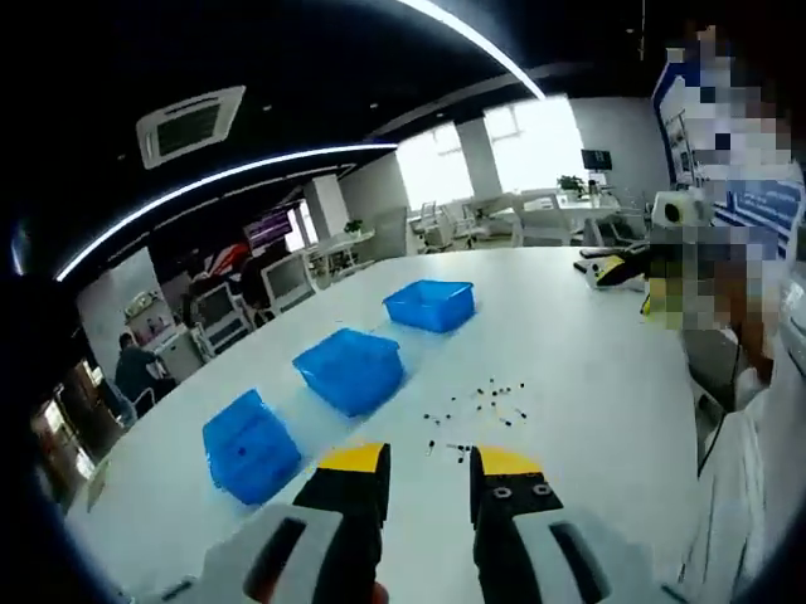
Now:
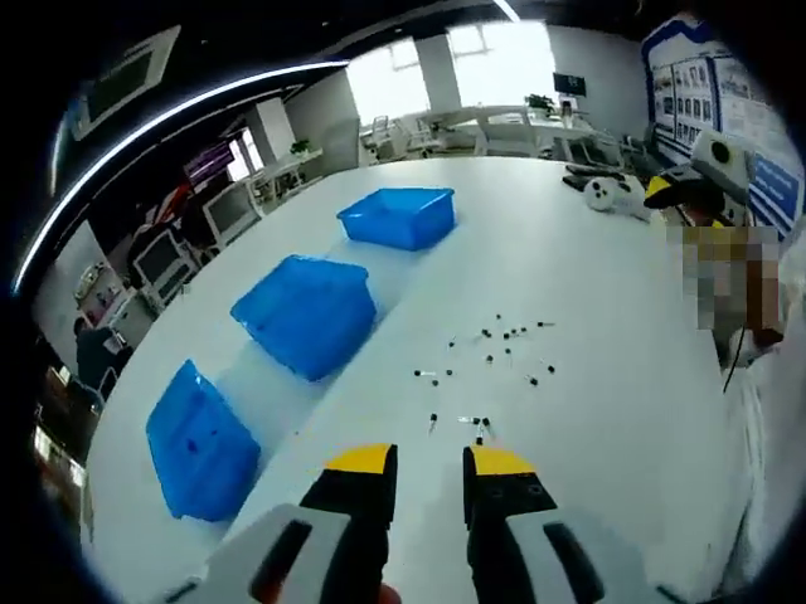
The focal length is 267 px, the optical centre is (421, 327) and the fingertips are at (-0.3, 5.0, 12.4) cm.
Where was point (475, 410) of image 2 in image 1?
[463, 442]
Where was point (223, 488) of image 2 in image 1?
[265, 480]
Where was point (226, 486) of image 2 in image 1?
[267, 479]
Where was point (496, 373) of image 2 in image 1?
[483, 418]
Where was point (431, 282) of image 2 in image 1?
[450, 357]
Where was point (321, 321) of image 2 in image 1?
[361, 373]
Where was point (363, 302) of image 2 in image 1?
[394, 366]
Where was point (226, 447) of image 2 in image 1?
[274, 452]
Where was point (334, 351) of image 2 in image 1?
[369, 398]
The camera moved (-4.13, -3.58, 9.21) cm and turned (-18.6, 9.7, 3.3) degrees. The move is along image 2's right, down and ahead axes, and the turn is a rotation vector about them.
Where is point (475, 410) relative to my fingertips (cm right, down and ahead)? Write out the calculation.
Match in image 1: (463, 442)
Lens distortion: too large to triangulate
Depth: about 19.5 cm
Right of the camera: about 4.1 cm
Down from the camera: about 6.4 cm
Offset = (right, down, depth) - fingertips = (4.1, 6.4, 19.5) - (-0.3, 5.0, 12.4) = (4.4, 1.4, 7.1) cm
If I closed now, would that point be between the fingertips? no
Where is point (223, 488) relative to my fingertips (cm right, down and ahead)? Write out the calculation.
Match in image 1: (265, 480)
Lens distortion: too large to triangulate
Depth: about 15.8 cm
Right of the camera: about -18.2 cm
Down from the camera: about 14.8 cm
Offset = (right, down, depth) - fingertips = (-18.2, 14.8, 15.8) - (-0.3, 5.0, 12.4) = (-17.9, 9.8, 3.4) cm
If I closed now, would that point be between the fingertips? no
